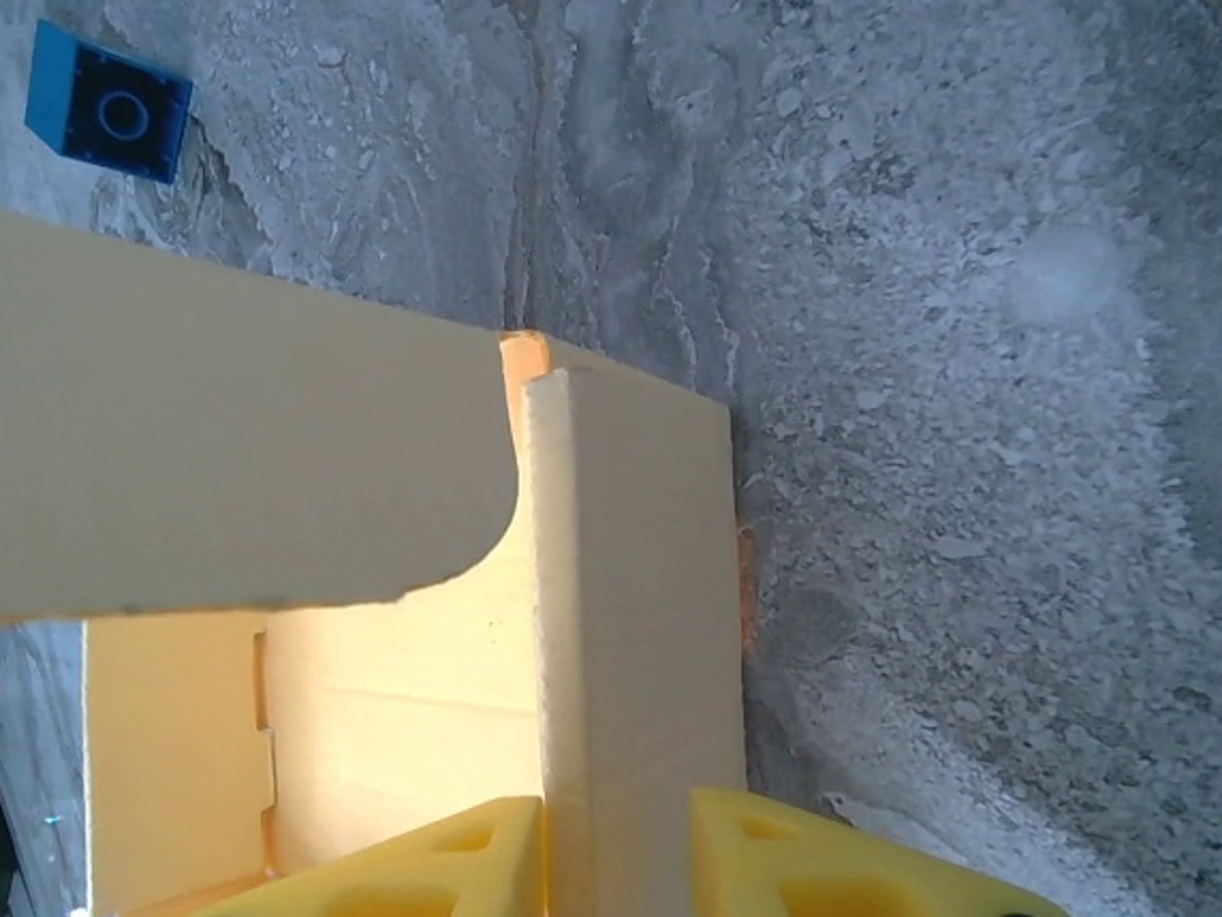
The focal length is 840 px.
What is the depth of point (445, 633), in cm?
17.1
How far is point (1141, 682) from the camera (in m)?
0.093
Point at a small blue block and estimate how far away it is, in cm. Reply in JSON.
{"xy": [103, 107], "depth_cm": 24.3}
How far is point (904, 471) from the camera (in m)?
0.110
